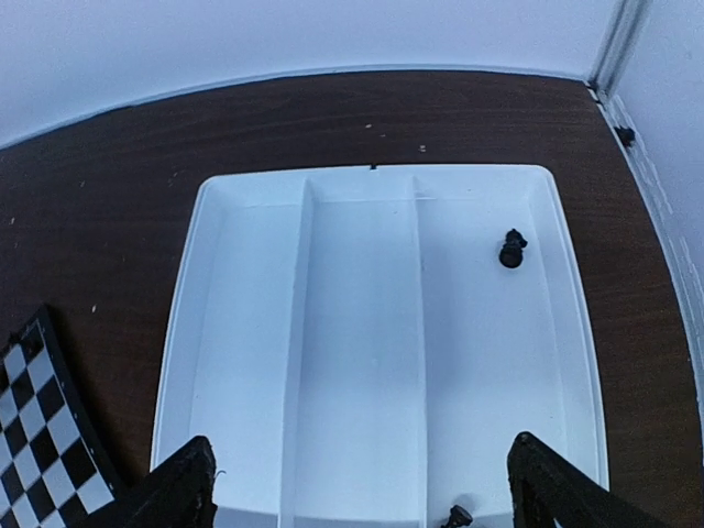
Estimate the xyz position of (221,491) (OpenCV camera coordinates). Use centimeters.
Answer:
(-9.0, 15.3, 20.5)

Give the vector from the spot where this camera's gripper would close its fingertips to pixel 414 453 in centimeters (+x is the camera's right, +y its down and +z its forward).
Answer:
(3.4, 6.6, 11.8)

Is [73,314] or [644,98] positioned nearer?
[73,314]

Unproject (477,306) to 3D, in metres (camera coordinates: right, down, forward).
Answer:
(0.084, 0.032, 0.251)

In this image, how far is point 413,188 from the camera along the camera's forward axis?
27.4cm

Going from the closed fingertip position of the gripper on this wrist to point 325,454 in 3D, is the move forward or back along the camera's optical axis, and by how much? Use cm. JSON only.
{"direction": "forward", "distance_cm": 12.2}

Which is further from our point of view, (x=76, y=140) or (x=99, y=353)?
(x=76, y=140)

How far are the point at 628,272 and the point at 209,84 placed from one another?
0.507 meters

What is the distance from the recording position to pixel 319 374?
0.239 m

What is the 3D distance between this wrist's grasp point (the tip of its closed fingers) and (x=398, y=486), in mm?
140

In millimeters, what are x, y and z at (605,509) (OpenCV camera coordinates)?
(49, 49, 50)

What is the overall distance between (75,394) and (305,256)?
0.222 m

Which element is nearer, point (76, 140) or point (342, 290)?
point (342, 290)

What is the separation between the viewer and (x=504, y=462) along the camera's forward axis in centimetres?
20.1

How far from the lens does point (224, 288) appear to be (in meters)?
0.273

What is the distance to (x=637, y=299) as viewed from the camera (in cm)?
24.2

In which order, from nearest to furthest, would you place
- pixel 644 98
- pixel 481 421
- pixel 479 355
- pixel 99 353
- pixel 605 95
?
pixel 481 421 → pixel 479 355 → pixel 99 353 → pixel 644 98 → pixel 605 95

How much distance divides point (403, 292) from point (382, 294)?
15 mm

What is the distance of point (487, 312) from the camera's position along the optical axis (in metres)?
0.248

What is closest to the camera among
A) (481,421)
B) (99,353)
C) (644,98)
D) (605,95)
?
(481,421)

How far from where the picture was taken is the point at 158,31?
0.353 metres

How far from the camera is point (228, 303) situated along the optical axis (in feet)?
0.877

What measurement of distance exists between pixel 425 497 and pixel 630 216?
0.292 metres

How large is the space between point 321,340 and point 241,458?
99 millimetres

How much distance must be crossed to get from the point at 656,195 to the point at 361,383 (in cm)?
38.6

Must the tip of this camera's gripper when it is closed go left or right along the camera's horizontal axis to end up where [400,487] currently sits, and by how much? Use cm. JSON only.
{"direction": "right", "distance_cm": 2.5}

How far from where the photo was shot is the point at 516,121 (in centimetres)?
33.8
